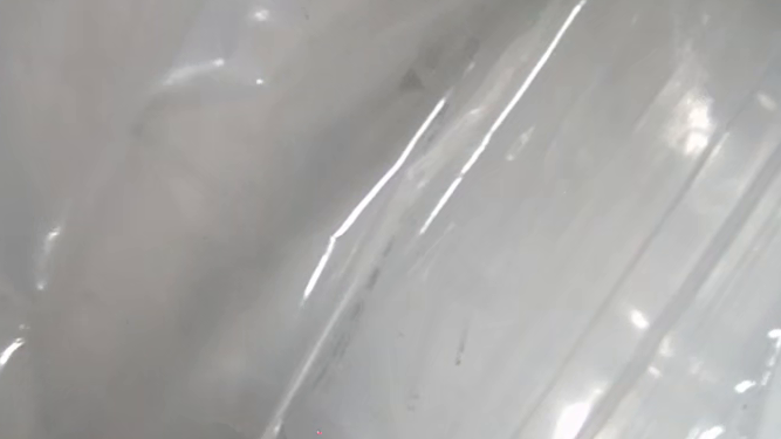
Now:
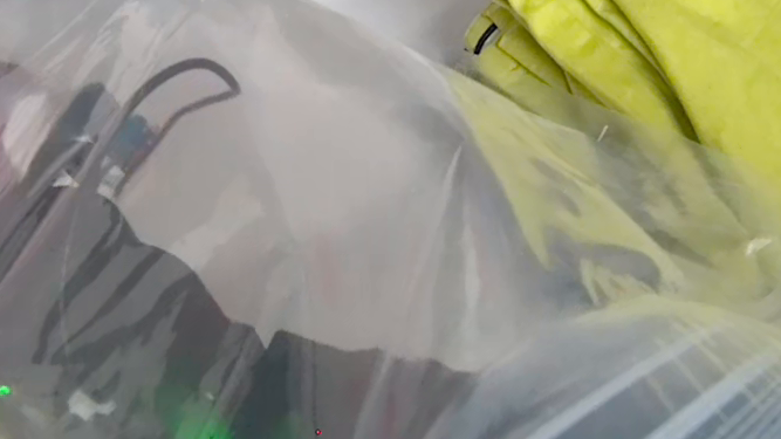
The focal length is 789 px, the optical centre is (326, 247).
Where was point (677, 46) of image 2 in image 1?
out of view
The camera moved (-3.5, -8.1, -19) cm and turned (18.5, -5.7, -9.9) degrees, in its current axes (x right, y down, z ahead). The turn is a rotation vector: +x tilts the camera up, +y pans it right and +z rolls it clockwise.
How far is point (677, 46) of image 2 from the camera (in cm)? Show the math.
Same point in image 1: out of view, so can't triangulate
Depth ≈ 34.7 cm
